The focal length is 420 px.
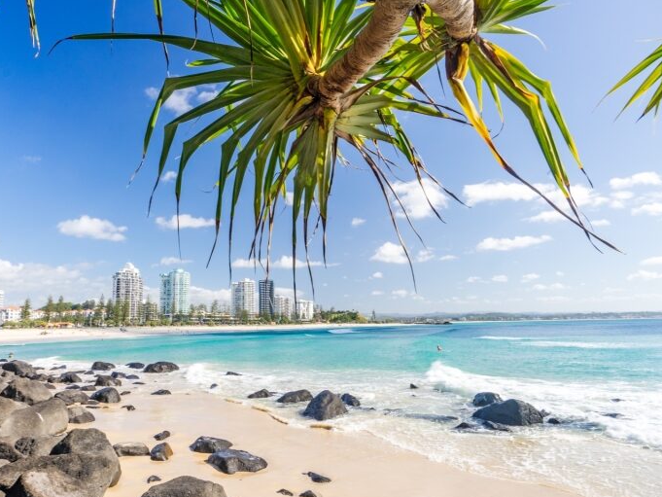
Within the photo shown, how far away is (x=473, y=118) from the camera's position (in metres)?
1.14

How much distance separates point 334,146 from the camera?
1.61m

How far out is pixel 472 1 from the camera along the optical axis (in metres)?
1.18

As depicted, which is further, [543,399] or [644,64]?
[543,399]

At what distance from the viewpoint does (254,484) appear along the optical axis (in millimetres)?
5220

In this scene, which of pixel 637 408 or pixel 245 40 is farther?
pixel 637 408

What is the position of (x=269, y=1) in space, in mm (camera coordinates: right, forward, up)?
(-176, 1178, 689)

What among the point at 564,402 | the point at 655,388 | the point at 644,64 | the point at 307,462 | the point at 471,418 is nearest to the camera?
the point at 644,64

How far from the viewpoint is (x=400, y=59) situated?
1531 mm

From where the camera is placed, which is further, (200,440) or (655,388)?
(655,388)

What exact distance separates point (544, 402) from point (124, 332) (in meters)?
68.8

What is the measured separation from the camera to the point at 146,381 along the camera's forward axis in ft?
50.6

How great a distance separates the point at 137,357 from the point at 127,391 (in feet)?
48.6

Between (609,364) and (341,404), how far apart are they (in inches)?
627

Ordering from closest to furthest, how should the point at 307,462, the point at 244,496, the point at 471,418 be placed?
the point at 244,496 < the point at 307,462 < the point at 471,418

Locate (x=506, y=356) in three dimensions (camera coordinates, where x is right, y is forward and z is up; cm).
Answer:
(990, 2475, -615)

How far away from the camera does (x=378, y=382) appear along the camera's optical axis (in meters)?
15.0

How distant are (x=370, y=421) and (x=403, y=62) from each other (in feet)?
28.5

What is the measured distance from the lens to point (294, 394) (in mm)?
11427

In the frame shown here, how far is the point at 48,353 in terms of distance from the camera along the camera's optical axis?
3014 centimetres

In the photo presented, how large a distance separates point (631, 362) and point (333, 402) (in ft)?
57.0

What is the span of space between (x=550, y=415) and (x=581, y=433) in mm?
1283

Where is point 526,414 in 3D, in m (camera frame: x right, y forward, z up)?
(4.00, 9.02, -3.45)
